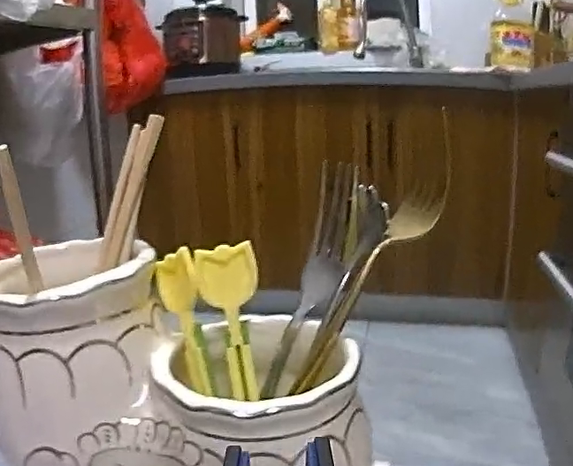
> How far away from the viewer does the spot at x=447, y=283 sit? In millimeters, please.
Roughly 1651 millimeters.
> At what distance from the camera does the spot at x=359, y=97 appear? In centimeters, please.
Roughly 157.1 centimeters.
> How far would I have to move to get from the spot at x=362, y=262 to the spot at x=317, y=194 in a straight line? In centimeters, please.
Roughly 144.2 centimeters.
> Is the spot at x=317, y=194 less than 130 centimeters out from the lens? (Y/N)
N.
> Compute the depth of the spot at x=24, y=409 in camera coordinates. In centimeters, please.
Roughly 19.2 centimeters.
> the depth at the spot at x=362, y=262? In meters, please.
Roughly 0.229 meters.
